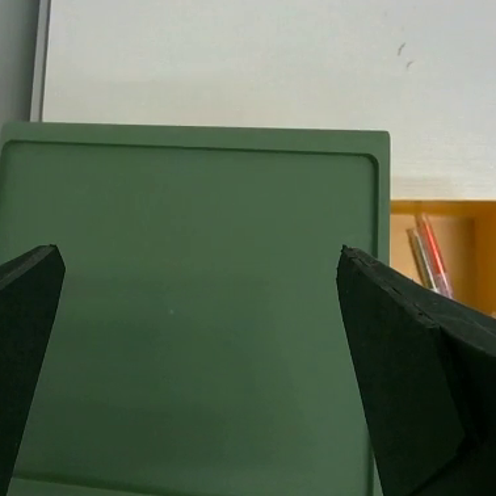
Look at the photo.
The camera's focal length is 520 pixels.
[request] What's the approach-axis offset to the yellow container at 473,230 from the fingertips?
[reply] roughly 6.9 in
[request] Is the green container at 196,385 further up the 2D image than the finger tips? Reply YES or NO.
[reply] NO
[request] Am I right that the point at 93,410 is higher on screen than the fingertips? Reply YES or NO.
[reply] NO
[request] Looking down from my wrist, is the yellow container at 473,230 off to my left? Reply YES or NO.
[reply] NO
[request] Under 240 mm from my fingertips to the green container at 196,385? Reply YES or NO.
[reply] YES
